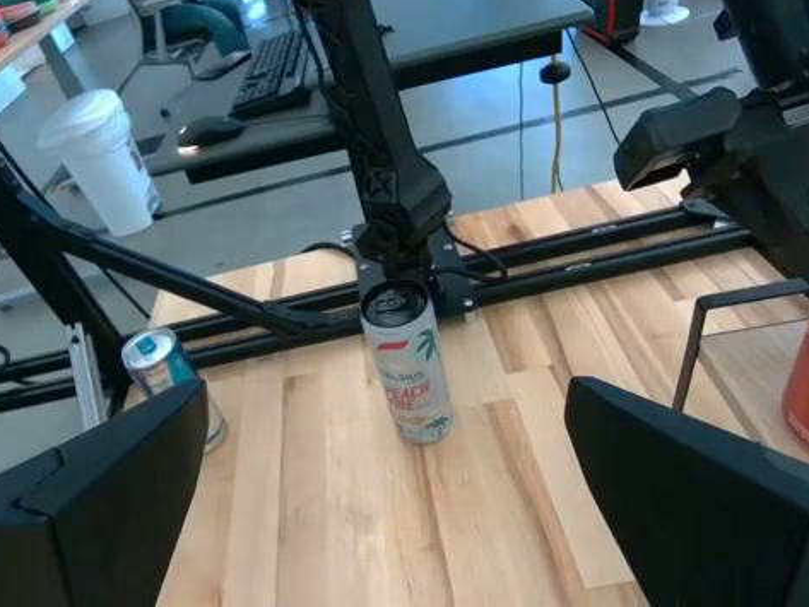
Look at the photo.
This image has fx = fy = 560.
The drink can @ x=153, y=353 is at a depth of 493 mm.
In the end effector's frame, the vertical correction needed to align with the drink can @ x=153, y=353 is 160 mm down.
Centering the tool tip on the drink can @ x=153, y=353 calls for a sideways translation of 177 mm to the left.
